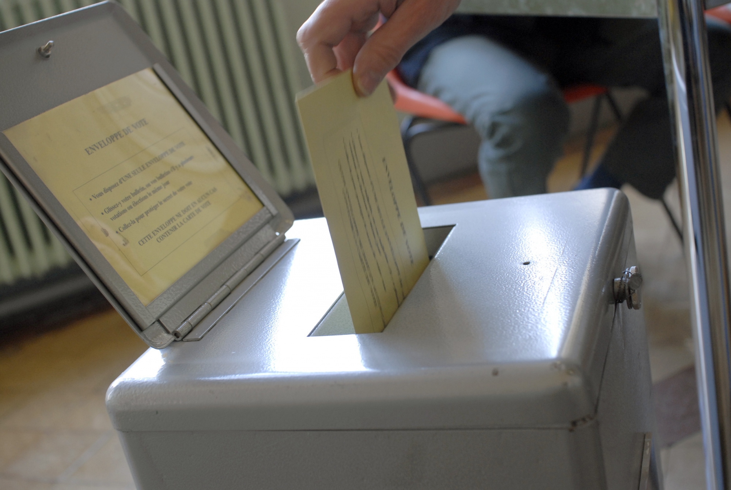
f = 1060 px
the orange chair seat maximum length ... 0.4 metres
